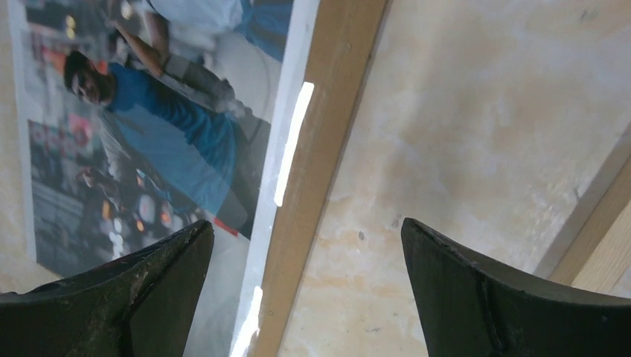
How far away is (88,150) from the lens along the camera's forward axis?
289 millimetres

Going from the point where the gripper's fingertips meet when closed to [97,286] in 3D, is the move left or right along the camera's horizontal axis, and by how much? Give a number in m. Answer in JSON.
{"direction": "left", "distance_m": 0.046}

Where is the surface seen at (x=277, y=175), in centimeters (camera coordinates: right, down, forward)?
(-2.6, -0.4, 21.9)

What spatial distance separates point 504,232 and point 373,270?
8.1 centimetres

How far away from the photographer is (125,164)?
274 mm

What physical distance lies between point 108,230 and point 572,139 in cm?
36.1

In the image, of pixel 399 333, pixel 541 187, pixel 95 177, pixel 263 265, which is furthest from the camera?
pixel 95 177

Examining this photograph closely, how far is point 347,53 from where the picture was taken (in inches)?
7.26

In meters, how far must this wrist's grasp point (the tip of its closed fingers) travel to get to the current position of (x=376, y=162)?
0.068

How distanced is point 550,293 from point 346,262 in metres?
0.154

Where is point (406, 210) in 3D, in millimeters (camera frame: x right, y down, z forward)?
(55, 18, 194)

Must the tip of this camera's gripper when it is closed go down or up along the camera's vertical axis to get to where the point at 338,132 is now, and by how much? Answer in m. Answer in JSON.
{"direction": "up", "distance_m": 0.050}

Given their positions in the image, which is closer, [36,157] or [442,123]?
[442,123]

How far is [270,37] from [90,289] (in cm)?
17.2

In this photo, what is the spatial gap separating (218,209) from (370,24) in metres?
0.165

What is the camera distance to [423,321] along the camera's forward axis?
12.2 centimetres

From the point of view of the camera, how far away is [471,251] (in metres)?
0.103

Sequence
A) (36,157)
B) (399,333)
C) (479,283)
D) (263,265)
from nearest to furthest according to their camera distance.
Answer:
(479,283)
(399,333)
(263,265)
(36,157)

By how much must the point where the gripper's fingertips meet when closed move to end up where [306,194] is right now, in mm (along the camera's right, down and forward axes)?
(-2, -11, 65)

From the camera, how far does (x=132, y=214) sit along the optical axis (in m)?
0.284

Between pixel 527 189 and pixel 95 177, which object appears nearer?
pixel 527 189

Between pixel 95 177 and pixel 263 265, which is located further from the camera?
pixel 95 177

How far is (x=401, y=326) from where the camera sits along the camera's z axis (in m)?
0.211

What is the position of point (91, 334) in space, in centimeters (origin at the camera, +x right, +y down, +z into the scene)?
(-4.7, 3.2, 6.7)

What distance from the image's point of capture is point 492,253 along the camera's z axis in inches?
7.09

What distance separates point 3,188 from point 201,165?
0.300m

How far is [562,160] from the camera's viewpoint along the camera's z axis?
158 millimetres
